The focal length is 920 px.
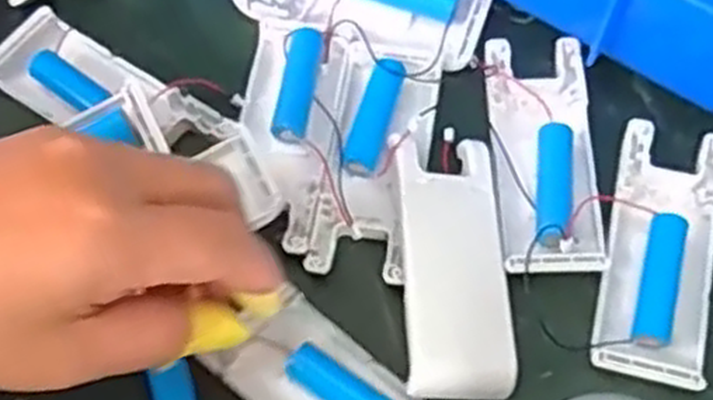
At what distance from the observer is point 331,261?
0.347 metres

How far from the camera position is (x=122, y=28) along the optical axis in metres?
0.405

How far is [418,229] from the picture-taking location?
1.120 feet

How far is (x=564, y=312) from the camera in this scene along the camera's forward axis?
33.7 centimetres

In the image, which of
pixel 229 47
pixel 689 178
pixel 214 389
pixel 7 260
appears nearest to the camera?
pixel 7 260

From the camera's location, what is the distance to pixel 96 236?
0.241 metres

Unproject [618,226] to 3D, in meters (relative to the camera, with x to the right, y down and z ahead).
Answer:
(0.102, 0.010, 0.354)

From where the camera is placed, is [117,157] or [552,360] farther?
[552,360]

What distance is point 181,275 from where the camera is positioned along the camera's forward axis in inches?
10.31

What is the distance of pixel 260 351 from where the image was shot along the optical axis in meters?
0.327

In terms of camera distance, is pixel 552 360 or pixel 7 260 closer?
pixel 7 260

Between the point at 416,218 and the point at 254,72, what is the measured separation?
100mm

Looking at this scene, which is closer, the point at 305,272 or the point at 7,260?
the point at 7,260

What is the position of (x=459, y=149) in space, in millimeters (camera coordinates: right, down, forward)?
(41, -20, 365)

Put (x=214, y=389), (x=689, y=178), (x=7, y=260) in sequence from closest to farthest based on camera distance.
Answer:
1. (x=7, y=260)
2. (x=214, y=389)
3. (x=689, y=178)

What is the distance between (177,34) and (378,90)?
0.307ft

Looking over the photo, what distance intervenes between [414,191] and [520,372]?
7.7 centimetres

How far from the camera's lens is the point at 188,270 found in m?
0.262

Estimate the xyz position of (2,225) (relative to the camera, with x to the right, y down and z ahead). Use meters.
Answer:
(-0.092, 0.007, 0.240)

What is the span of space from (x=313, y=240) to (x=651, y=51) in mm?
163

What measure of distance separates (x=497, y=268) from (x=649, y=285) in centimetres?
5.6

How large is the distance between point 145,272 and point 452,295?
123 millimetres

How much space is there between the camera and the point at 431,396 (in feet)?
1.041
